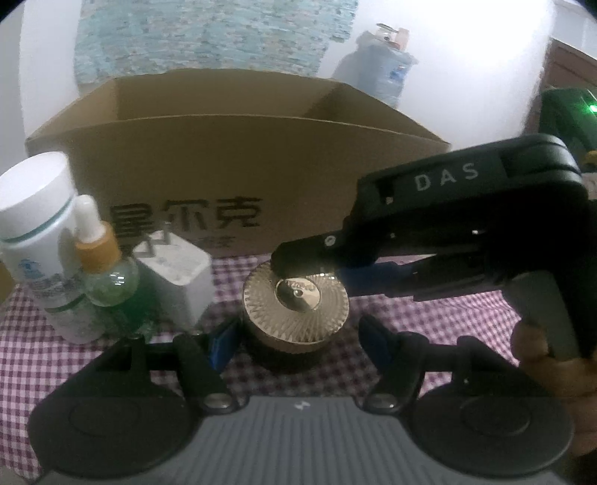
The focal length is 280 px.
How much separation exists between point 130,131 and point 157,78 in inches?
8.61

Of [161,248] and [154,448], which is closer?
[154,448]

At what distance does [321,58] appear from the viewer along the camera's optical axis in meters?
1.18

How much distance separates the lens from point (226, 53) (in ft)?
3.39

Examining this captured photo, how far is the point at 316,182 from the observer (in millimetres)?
197

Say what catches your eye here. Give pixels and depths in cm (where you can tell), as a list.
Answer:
- water jug [384,71]
- checked cloth [429,317]: 21.8 cm

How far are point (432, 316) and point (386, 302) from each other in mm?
46

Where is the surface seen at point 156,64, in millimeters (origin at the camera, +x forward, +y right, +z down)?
(954, -673, -889)

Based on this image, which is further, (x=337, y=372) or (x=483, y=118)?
(x=483, y=118)

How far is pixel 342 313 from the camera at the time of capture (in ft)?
0.44

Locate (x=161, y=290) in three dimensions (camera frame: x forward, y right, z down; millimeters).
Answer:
(153, -83, 22)

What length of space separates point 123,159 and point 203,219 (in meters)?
0.07

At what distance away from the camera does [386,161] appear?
201 mm

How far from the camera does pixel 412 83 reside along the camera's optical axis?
137.2 centimetres

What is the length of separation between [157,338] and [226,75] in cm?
31.2

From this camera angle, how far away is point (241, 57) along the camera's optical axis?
1074mm

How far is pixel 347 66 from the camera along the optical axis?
1229 mm

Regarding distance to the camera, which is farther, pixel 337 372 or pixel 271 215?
pixel 271 215
